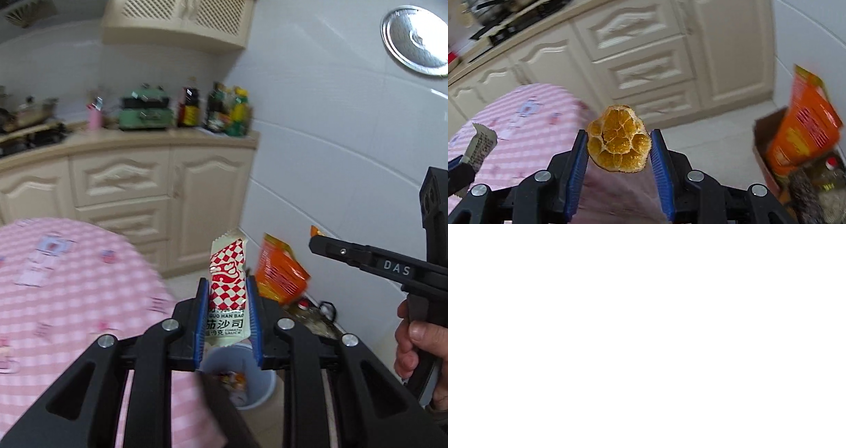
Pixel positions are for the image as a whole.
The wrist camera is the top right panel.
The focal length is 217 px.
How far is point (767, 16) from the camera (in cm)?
71.2
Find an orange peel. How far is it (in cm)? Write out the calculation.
Position in the image: (618, 142)
Edge pixels: (617, 172), (621, 104)
Size in pixels = sqrt((621 - 617)**2 + (172 - 104)**2) = 68 px
Physical size ~ 3.9 cm
Depth = focal length * physical size / size in pixels = 217 * 3.9 / 68 = 12.4 cm
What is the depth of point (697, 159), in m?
0.938
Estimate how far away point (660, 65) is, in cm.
92.0
